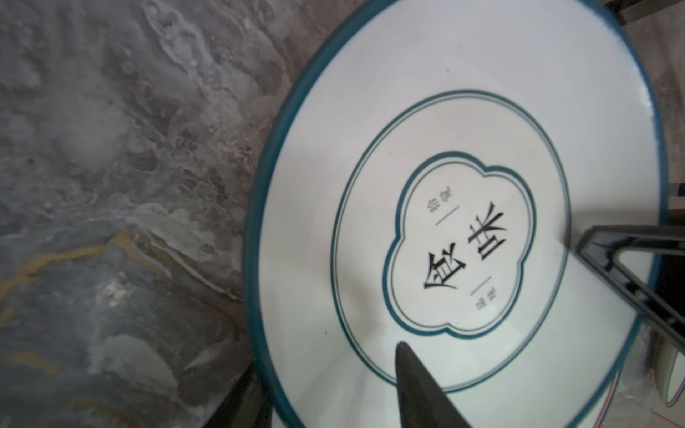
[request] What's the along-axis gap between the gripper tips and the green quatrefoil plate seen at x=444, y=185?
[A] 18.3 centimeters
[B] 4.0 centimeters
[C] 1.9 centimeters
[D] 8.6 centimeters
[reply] B
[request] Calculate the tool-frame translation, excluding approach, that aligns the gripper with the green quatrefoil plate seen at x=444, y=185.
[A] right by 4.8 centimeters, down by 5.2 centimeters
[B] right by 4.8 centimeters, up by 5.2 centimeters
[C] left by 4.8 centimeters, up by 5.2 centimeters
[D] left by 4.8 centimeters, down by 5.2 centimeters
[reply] B
